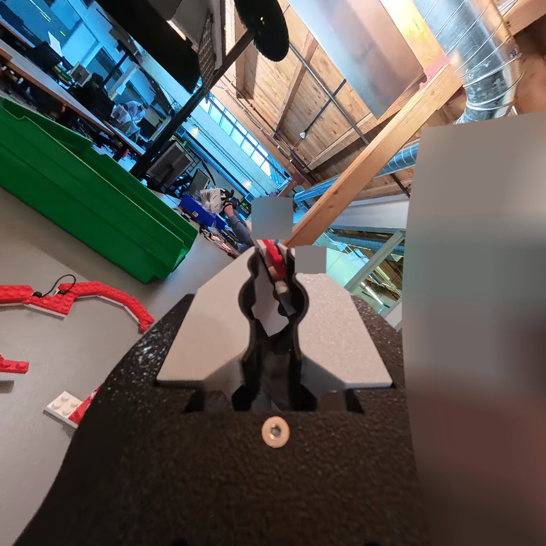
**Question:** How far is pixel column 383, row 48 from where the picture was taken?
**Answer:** 186.5 centimetres.

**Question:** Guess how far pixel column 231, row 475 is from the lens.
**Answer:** 4.4 centimetres.

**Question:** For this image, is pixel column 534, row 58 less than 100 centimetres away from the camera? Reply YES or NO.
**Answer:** NO.

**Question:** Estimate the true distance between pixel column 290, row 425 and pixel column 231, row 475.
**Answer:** 1.5 centimetres.

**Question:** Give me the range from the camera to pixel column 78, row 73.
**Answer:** 418.1 centimetres.

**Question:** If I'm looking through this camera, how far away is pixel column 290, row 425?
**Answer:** 5.1 centimetres.

